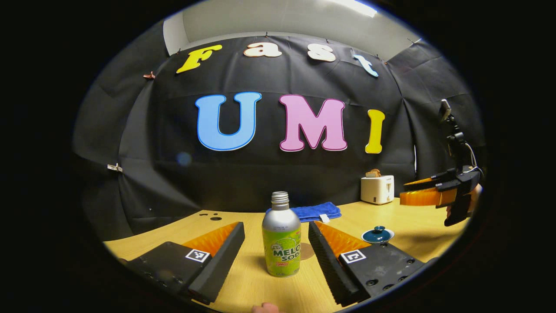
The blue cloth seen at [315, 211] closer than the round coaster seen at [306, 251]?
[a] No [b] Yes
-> a
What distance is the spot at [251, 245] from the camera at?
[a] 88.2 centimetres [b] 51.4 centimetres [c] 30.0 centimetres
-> c
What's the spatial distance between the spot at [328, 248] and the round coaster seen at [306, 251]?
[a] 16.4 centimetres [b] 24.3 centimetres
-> b
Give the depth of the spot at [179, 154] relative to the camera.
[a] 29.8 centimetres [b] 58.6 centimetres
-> b
